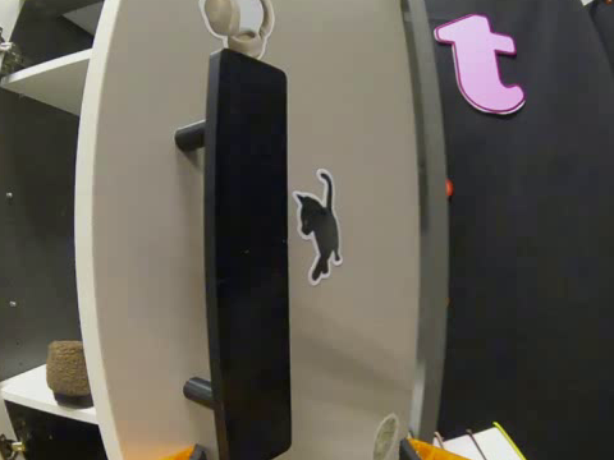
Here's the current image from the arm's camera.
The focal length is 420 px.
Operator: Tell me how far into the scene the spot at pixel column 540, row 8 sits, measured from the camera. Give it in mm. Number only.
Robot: 730
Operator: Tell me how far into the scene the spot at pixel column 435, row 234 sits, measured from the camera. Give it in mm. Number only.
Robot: 316
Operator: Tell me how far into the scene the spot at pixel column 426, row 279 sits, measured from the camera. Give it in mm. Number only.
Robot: 315
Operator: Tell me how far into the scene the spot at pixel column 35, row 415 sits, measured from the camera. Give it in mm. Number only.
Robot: 430
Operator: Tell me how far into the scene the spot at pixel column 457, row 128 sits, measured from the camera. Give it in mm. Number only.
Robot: 699
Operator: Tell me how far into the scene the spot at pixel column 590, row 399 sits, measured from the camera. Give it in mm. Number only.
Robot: 634
